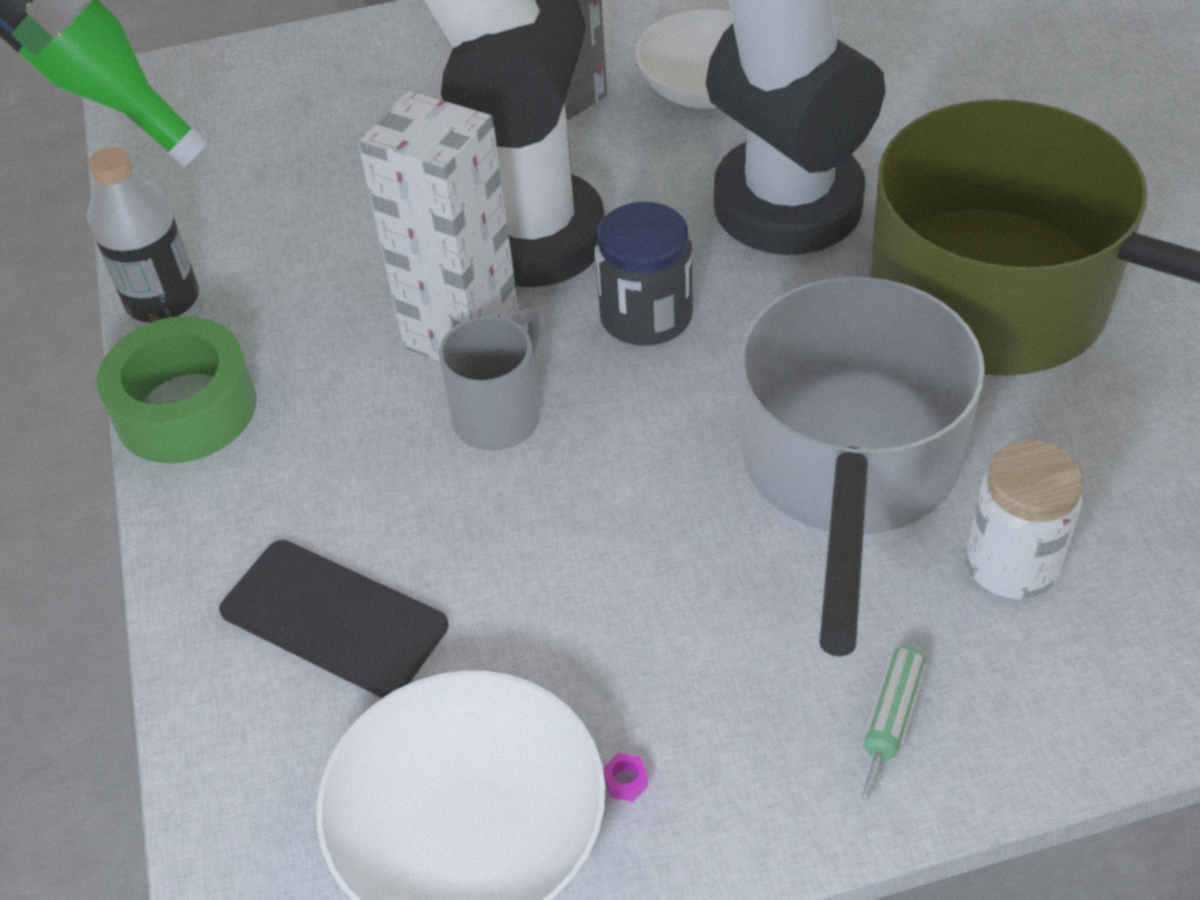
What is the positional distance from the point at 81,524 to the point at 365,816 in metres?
1.100

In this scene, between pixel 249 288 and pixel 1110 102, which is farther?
pixel 1110 102

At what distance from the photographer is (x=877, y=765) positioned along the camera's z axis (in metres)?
0.929

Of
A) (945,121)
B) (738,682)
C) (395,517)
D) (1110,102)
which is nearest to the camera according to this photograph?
(738,682)

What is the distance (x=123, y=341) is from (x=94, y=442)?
0.870m

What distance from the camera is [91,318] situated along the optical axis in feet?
6.979

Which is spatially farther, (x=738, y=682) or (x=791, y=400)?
(x=791, y=400)

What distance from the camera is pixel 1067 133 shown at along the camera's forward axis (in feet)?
3.888

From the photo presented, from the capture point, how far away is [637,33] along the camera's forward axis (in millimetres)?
1470

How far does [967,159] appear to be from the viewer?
123.1cm

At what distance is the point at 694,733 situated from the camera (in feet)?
3.170

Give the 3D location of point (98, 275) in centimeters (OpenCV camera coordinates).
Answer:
(-43.6, -15.2, 128.4)

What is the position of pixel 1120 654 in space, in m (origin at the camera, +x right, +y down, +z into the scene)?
(0.348, 0.137, 0.987)

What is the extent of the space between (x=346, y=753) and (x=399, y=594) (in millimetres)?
148

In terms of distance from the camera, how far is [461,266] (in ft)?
3.580

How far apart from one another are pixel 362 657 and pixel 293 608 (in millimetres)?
68

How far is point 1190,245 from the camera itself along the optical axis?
123.4 centimetres
